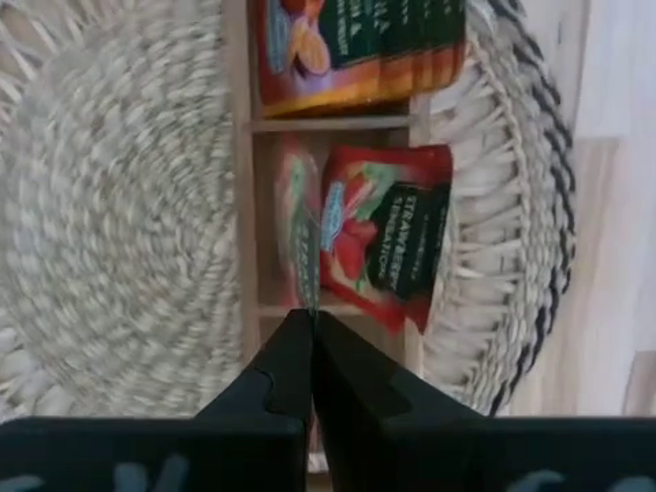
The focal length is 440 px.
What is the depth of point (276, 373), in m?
0.07
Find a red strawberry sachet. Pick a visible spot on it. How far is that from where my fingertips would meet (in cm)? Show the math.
Where the fingertips would meet: pixel (308, 324), depth ≈ 10.9 cm
Red strawberry sachet: pixel (384, 185), depth ≈ 17.2 cm
Ahead = object depth - fingertip depth = 17.2 - 10.9 = 6.3 cm
Right of the fingertips ≈ 3.6 cm
Down from the fingertips ≈ -4.4 cm
Straight-line distance = √(ahead² + right² + down²) = √(6.3² + 3.6² + (-4.4)²) = 8.5 cm
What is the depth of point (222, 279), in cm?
23.9
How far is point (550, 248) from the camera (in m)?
0.23
